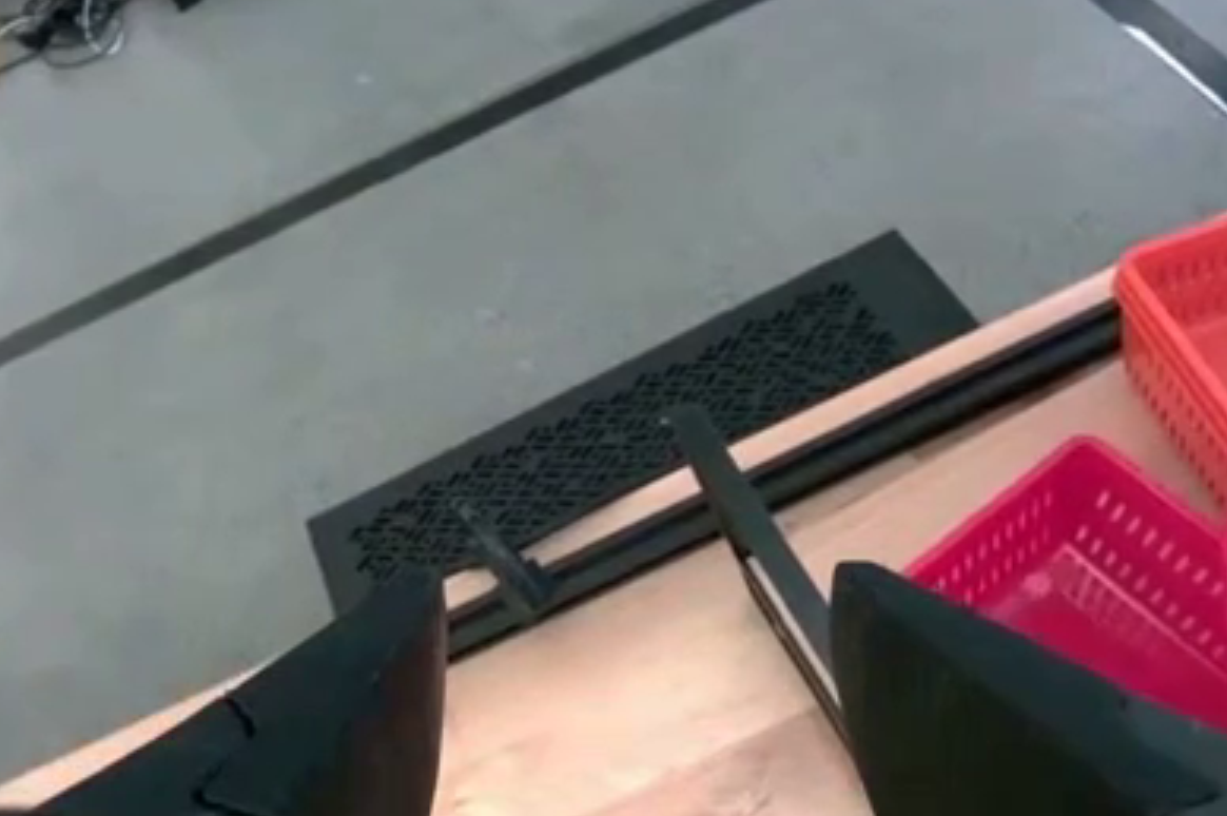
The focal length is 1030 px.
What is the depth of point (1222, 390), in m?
0.39
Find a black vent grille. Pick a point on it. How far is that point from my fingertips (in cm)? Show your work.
Where the fingertips would meet: pixel (636, 613), depth ~ 11.0 cm
Black vent grille: pixel (627, 425), depth ~ 89.3 cm
Ahead = object depth - fingertip depth = 89.3 - 11.0 = 78.3 cm
Right of the fingertips ~ 6.5 cm
Down from the fingertips ~ -2.7 cm
Total distance = sqrt(ahead**2 + right**2 + down**2) = sqrt(78.3**2 + 6.5**2 + (-2.7)**2) = 78.6 cm
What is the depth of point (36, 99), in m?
2.46
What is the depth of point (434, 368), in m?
1.73
